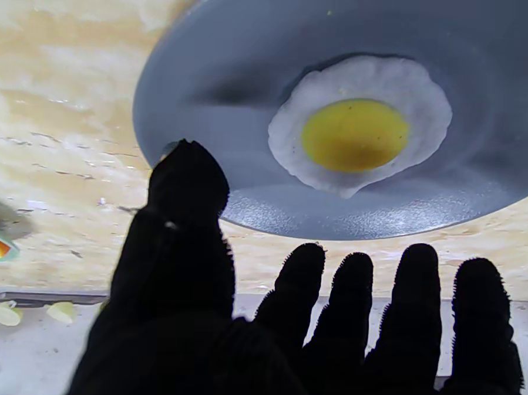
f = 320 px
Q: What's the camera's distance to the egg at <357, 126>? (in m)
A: 0.132
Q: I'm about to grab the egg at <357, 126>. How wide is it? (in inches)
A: 2.9
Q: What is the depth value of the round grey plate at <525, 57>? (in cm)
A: 9.8
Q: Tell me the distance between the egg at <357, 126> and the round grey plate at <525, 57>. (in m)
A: 0.059
